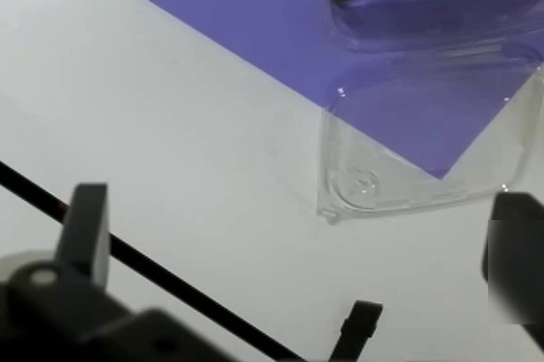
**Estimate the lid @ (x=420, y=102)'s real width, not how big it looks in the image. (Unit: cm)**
Approximately 17.4 cm.

